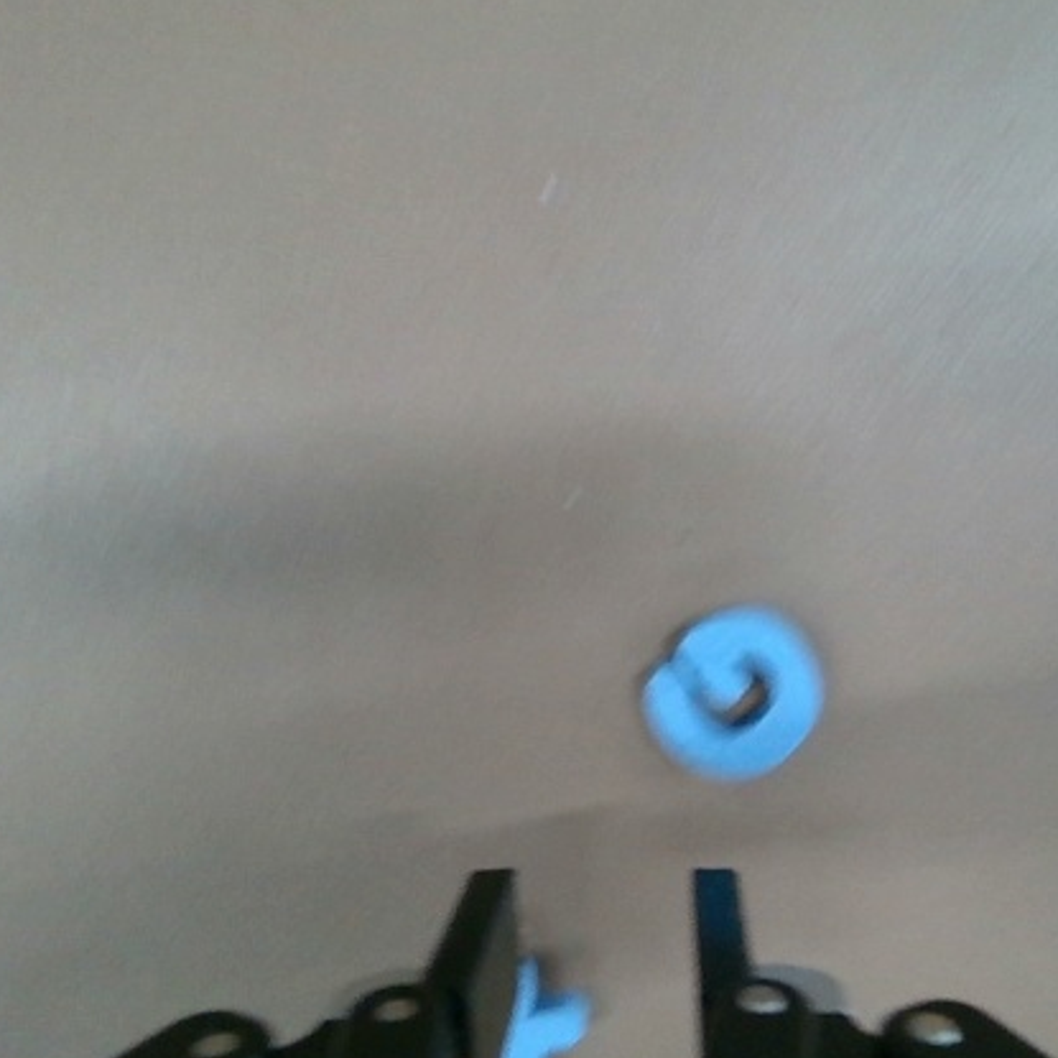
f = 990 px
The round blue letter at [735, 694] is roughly 3.5 centimeters across.
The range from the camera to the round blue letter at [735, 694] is 19.1 centimeters.
